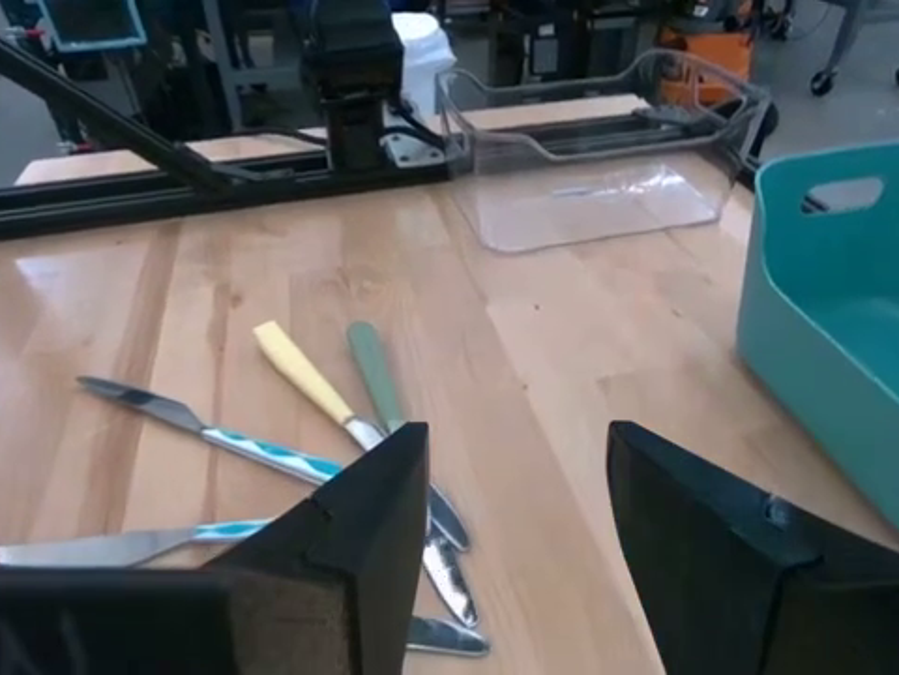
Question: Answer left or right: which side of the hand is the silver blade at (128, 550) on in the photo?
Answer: left

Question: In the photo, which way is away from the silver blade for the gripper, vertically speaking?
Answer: up

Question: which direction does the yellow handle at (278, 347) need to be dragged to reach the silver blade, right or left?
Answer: left

